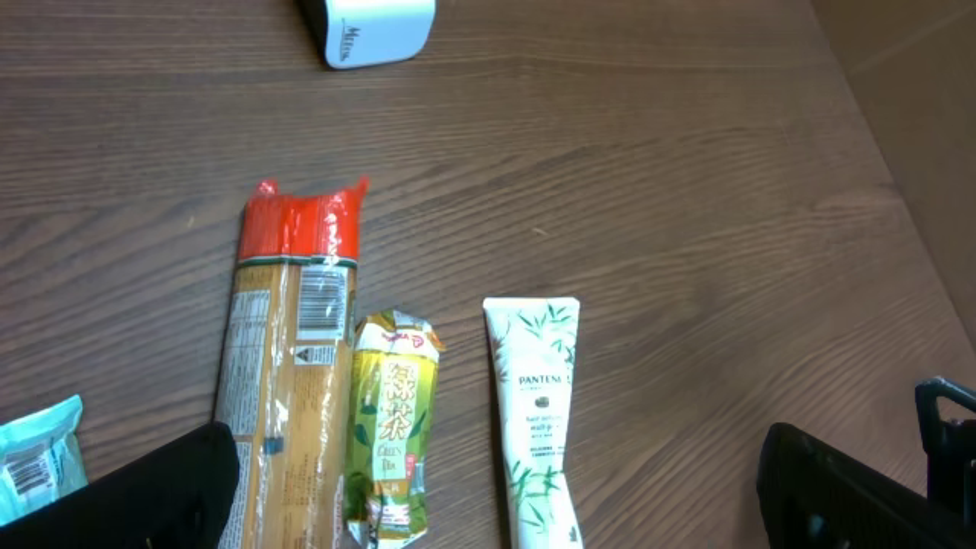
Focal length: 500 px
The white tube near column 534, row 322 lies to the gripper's right.
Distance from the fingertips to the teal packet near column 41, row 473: 10.0 in.
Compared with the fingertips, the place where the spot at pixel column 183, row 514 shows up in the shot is lower.
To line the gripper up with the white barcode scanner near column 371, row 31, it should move 3.5 in to the left and 2.9 in up.
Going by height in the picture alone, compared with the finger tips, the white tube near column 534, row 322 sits higher.
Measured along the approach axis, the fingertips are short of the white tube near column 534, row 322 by 10.0 in.
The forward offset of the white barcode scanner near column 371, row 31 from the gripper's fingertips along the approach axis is 13.4 in.
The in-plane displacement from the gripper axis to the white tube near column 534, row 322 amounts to 1.4 in to the right and 5.0 in down.
